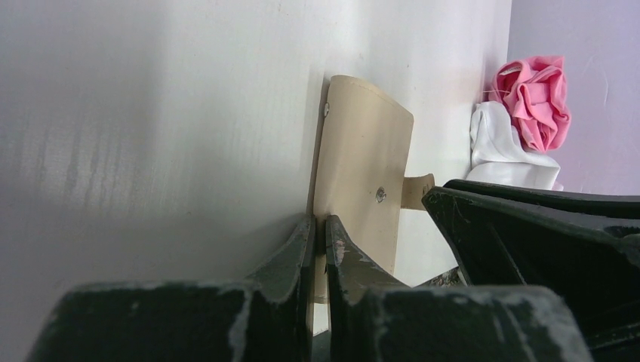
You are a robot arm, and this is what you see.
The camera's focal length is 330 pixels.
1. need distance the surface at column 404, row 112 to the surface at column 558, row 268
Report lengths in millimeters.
106
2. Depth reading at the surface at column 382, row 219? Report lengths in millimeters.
183
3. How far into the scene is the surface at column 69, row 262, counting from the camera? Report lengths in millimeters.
76
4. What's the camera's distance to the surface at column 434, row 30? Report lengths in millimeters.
278
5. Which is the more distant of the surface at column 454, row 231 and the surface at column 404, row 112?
surface at column 404, row 112
